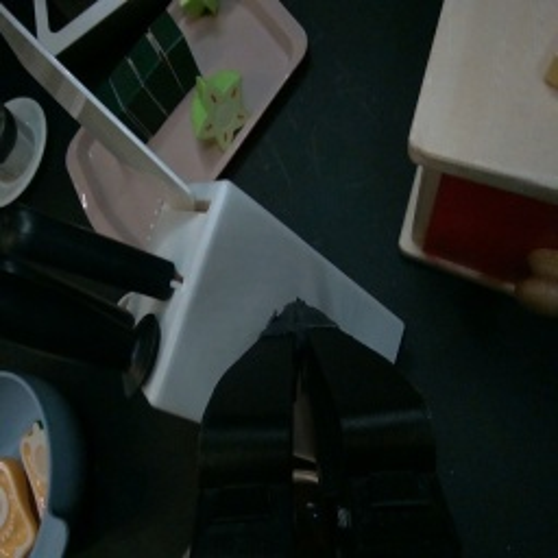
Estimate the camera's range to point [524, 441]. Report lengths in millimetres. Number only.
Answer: 186
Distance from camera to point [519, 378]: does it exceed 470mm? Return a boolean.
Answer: False
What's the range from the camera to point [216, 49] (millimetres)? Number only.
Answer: 302
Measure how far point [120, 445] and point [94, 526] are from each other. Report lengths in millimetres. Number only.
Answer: 45
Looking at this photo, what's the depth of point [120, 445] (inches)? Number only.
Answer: 10.0
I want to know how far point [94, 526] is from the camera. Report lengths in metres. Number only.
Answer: 0.246
